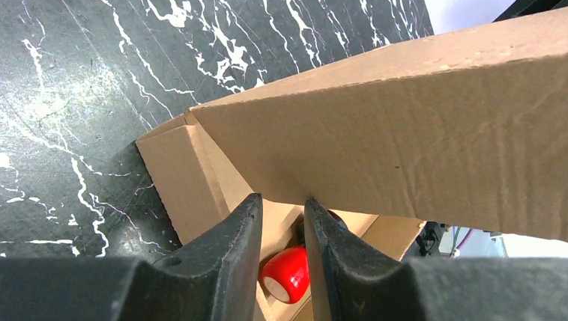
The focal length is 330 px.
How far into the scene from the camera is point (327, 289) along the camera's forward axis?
0.071 m

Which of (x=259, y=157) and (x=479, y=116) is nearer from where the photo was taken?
(x=479, y=116)

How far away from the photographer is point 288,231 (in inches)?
10.63

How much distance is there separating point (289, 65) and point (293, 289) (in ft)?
0.639

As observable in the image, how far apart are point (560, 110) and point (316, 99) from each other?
65 mm

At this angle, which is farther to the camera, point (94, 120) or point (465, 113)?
point (94, 120)

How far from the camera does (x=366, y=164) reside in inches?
4.52

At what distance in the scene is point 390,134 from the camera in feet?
0.333

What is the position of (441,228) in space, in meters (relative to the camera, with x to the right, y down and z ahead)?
(0.256, 0.111, 0.519)

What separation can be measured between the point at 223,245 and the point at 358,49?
1.203 ft

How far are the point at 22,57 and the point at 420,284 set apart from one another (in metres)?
0.200

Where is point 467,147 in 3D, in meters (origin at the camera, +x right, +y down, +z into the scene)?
(0.052, -0.004, 0.091)

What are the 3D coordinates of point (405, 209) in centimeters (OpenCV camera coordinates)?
(4.5, 1.8, 11.8)

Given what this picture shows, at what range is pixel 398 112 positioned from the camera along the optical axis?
0.096 meters

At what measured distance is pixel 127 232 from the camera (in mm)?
185

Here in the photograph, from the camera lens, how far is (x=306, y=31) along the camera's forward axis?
1.066 ft

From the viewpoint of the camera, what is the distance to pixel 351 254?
8.0 centimetres

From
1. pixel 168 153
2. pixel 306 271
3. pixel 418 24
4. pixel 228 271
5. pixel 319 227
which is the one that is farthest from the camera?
pixel 418 24

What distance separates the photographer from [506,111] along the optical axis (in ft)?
0.262

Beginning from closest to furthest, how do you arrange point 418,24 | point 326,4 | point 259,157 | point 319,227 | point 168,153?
point 319,227 → point 259,157 → point 168,153 → point 326,4 → point 418,24

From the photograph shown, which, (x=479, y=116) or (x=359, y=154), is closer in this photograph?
(x=479, y=116)

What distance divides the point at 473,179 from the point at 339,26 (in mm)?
318

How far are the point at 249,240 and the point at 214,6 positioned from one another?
206mm
